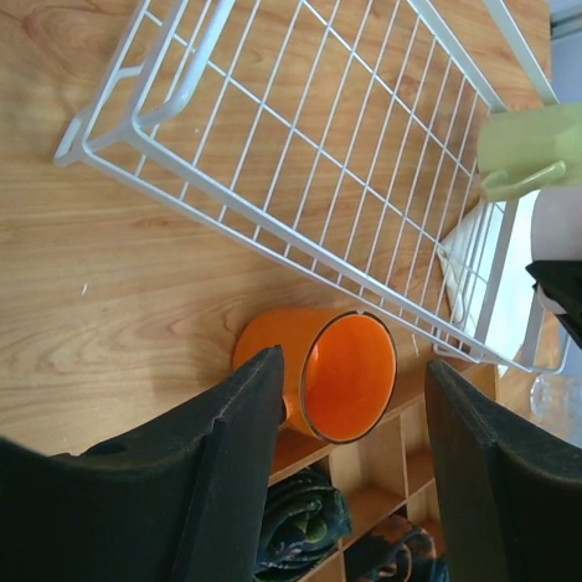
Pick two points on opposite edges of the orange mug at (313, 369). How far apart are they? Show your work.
Real size ≈ 8.0 cm
Edge pixels: (305, 434), (322, 308)
Apparent size = √((322 - 305)² + (434 - 308)²) = 127 px
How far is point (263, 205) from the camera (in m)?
0.359
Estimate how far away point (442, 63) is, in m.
0.513
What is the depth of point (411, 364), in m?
0.502
